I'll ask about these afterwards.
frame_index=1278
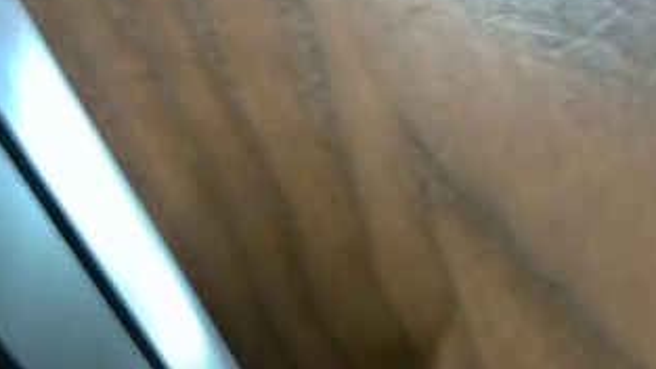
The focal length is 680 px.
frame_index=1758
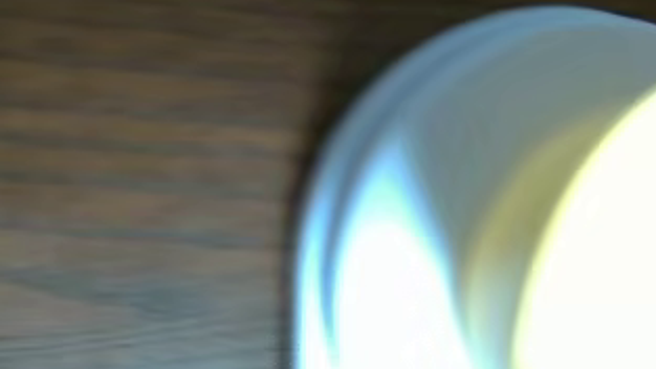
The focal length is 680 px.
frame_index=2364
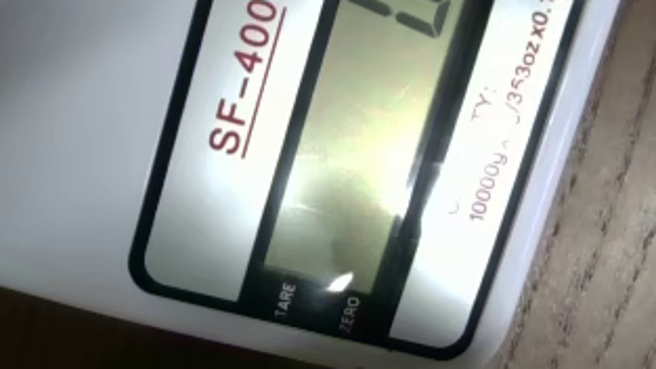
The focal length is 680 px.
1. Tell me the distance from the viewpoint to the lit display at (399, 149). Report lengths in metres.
0.105
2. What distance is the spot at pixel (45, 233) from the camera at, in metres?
0.095
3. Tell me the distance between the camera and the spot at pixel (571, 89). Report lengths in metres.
0.110
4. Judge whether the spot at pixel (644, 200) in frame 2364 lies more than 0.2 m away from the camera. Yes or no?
No.
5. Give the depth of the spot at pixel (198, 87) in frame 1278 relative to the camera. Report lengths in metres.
0.097
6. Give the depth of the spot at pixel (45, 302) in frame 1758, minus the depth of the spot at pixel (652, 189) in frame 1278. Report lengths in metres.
0.064
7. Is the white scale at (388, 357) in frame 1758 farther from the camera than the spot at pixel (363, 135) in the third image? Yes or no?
Yes.
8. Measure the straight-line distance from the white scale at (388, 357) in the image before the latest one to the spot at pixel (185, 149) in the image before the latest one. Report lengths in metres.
0.080
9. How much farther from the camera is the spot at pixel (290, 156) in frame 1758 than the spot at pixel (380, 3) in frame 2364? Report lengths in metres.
0.098
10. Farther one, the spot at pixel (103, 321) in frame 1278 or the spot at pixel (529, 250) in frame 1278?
spot at pixel (529, 250) in frame 1278
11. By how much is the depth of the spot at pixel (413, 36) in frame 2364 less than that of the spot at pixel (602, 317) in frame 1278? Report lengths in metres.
0.025
